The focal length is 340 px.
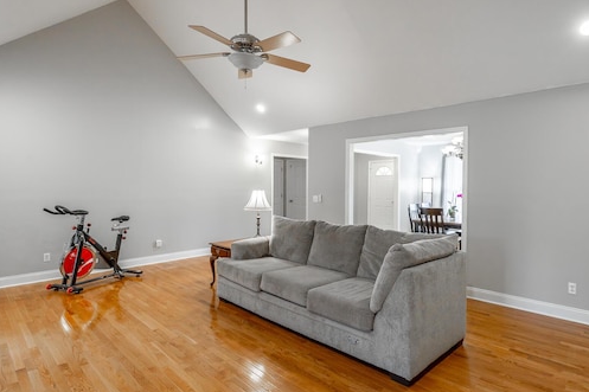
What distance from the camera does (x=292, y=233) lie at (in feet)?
13.5

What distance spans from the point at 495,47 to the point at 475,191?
163 centimetres

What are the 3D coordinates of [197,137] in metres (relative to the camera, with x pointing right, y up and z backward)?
(-1.80, 1.09, -6.58)

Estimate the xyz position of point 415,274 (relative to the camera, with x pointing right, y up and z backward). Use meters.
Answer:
(0.85, -0.55, -2.34)

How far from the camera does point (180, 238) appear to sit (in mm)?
6405

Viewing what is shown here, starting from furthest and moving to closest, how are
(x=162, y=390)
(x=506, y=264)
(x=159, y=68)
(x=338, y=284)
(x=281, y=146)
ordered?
(x=281, y=146)
(x=159, y=68)
(x=506, y=264)
(x=338, y=284)
(x=162, y=390)

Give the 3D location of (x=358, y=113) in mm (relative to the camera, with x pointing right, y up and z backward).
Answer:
(1019, 1304, -5309)

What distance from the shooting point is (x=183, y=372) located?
259cm

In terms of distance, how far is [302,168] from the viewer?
894cm

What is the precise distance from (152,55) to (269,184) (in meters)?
3.36

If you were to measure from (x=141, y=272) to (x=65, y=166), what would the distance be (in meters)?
1.89

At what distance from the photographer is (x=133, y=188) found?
5.85 metres

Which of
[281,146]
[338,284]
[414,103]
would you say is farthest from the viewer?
[281,146]

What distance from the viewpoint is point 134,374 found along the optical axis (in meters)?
2.57

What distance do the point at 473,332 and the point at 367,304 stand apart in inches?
55.3

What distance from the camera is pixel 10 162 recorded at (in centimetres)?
480

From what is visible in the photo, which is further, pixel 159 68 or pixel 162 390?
pixel 159 68

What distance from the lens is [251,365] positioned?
2669 millimetres

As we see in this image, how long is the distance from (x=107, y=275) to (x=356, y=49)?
4720 millimetres

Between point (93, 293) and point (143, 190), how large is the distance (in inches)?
76.6

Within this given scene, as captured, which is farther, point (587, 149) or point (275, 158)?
point (275, 158)

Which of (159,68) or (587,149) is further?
(159,68)

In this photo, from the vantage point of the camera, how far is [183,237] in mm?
6434
